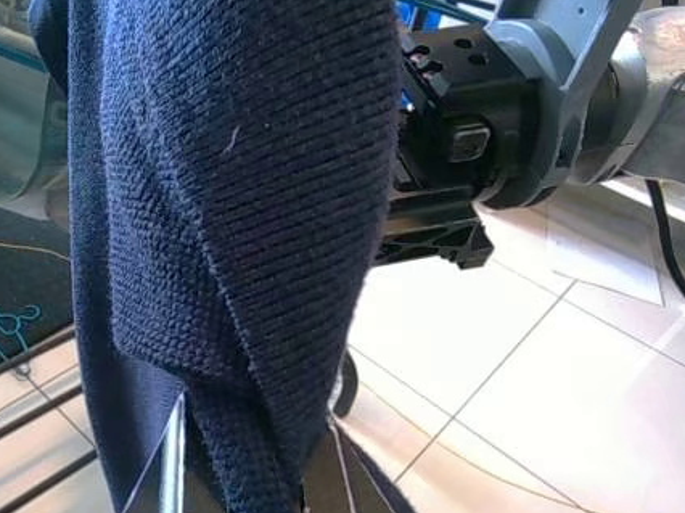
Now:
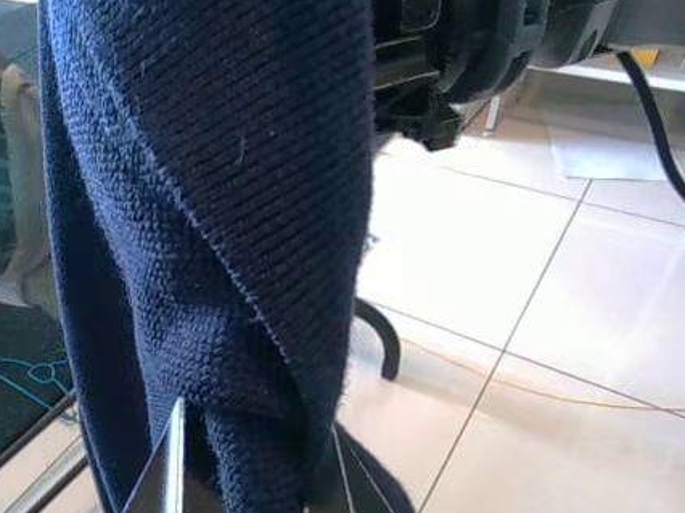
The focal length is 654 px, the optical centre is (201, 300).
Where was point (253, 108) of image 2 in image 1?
moved
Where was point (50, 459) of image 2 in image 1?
out of view
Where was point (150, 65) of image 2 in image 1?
moved
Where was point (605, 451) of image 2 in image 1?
out of view
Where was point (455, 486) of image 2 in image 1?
out of view
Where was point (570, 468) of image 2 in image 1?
out of view
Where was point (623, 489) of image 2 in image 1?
out of view
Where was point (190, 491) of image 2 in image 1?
on the gripper
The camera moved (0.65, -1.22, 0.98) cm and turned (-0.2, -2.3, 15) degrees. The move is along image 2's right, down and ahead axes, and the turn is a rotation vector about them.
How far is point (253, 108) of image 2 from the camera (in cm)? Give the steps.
Same point in image 1: it moved, so can't triangulate
Estimated depth: about 6.5 cm
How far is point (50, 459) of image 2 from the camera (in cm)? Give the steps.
Same point in image 1: out of view, so can't triangulate
Estimated depth: about 115.5 cm
